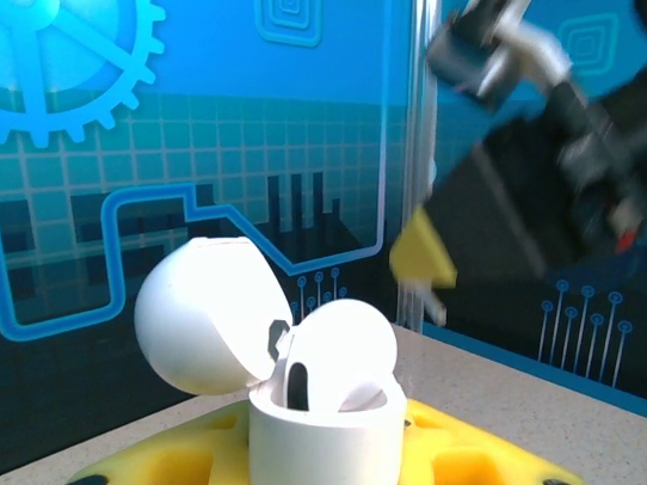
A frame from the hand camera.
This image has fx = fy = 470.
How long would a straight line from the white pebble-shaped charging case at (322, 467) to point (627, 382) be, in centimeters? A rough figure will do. about 78 cm
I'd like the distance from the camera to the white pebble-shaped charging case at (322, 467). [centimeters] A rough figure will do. about 5 cm
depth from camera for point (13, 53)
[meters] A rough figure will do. about 0.45 m
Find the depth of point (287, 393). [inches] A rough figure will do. about 2 in
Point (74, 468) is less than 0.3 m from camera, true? nope
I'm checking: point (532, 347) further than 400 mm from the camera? yep
